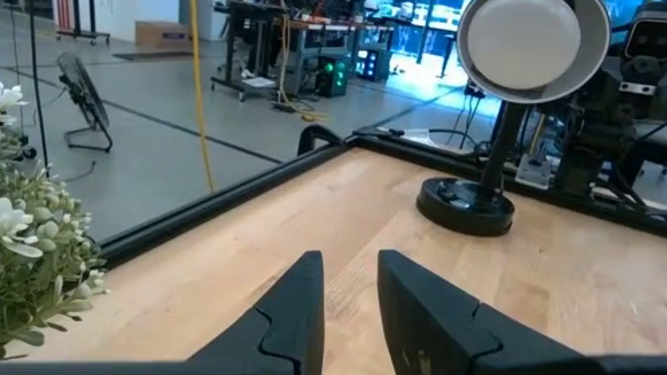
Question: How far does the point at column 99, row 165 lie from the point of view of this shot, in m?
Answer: 2.50 metres

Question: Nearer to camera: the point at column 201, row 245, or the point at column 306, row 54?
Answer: the point at column 201, row 245

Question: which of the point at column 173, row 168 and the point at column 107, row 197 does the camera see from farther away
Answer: the point at column 173, row 168

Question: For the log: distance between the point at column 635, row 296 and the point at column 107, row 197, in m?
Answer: 2.25 metres

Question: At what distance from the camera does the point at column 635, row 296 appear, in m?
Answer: 0.48 metres

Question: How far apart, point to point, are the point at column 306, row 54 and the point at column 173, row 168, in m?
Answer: 2.64 metres

